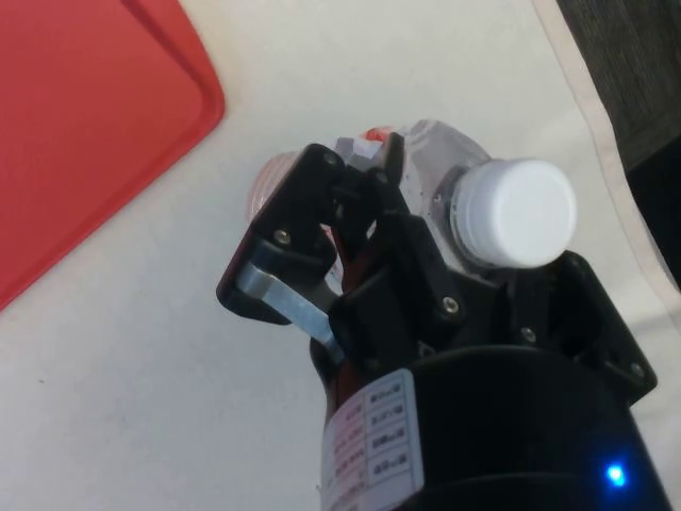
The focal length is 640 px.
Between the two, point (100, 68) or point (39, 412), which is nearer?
point (100, 68)

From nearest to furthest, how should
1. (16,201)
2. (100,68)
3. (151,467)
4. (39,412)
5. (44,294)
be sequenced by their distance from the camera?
(100,68), (16,201), (44,294), (39,412), (151,467)

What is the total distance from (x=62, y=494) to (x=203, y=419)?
0.160 m

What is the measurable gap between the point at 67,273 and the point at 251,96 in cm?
20.7

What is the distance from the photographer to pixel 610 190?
1.918 feet

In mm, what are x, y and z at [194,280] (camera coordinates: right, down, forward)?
(-126, 11, 551)

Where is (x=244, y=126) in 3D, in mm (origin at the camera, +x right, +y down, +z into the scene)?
(-75, -107, 492)

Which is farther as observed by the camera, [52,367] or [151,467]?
[151,467]

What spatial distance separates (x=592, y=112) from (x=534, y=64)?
7.1 cm

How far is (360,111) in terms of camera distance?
50.4 centimetres

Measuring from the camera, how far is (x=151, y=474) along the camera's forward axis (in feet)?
2.127

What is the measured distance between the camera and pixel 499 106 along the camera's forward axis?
0.523m

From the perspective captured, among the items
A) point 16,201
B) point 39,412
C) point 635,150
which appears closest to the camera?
point 16,201

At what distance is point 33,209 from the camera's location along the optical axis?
49.2 centimetres

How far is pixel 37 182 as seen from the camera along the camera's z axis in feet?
1.583

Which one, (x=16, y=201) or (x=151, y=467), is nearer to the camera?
(x=16, y=201)

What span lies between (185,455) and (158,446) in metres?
0.029

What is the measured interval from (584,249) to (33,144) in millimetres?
476

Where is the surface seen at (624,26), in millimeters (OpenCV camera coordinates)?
(601, -515, 1394)

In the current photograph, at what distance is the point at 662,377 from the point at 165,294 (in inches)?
21.09

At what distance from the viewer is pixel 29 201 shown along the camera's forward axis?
1.603 feet

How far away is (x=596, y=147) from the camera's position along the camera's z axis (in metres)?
0.557

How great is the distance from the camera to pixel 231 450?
654 mm
